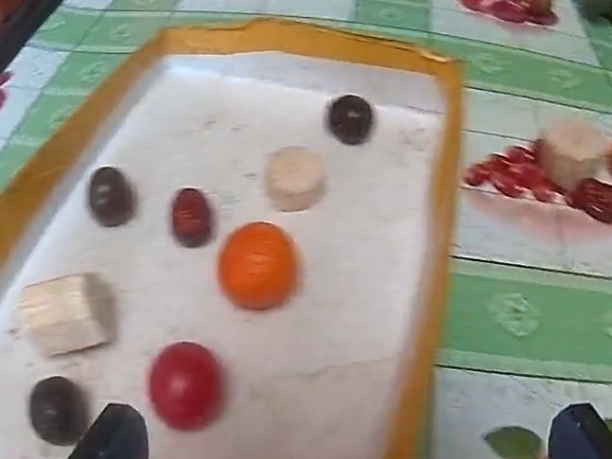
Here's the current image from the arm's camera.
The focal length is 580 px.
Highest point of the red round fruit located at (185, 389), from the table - 0.03 m
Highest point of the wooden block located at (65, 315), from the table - 0.03 m
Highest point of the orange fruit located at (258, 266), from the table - 0.03 m
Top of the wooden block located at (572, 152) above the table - 0.03 m
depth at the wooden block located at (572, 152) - 0.29 m
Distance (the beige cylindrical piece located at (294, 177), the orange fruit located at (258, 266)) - 0.06 m
